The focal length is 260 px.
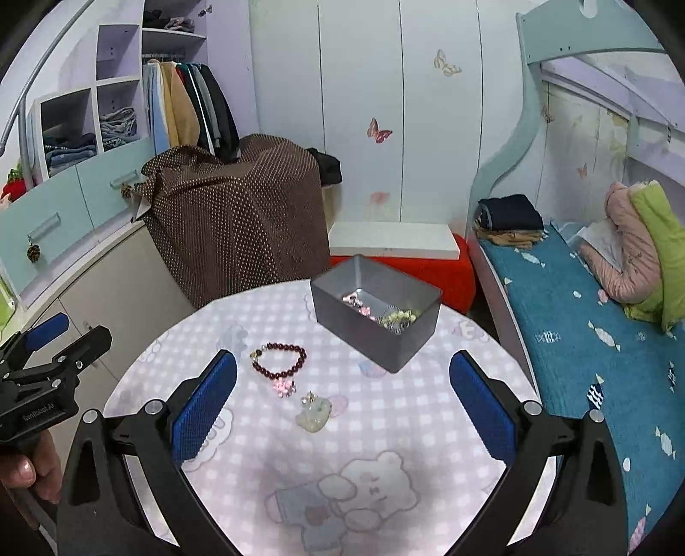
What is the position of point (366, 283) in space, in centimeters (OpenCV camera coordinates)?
(3.7, 0.8, 40.3)

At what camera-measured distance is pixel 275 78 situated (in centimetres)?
103.5

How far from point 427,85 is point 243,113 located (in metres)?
0.928

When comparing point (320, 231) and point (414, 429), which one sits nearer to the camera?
point (414, 429)

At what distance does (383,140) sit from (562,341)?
3.792 feet

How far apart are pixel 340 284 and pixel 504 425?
0.331 metres

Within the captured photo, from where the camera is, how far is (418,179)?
4.118ft

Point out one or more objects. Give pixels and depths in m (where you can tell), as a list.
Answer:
- dark red bead bracelet [281, 362]
- bed [591, 342]
- grey metal box [377, 312]
- pale green pendant [315, 414]: 0.254 m
- red bench [411, 265]: 1.150 m

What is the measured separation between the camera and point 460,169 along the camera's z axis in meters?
1.173

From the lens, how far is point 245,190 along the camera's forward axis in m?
0.640

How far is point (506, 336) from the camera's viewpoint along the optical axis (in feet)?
2.535

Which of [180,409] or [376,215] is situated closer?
[180,409]

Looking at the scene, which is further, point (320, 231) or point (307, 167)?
point (320, 231)

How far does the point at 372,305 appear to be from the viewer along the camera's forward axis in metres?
0.389

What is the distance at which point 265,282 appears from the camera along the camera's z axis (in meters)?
0.760

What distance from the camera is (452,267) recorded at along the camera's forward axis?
1.117 meters

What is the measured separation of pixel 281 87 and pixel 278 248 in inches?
36.62

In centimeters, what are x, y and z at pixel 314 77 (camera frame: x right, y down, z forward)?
(-13.4, -99.2, 102.4)
